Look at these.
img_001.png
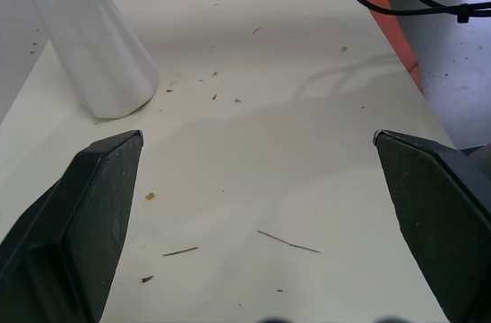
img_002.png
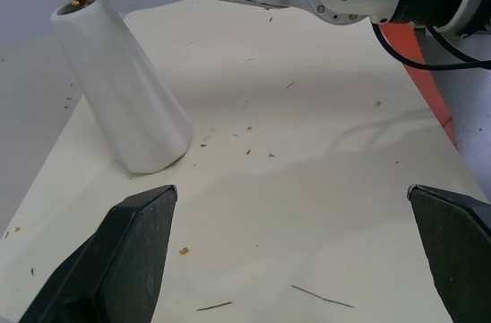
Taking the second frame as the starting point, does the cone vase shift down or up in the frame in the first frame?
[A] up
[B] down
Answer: A
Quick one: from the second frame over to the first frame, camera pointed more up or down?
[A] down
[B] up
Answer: A
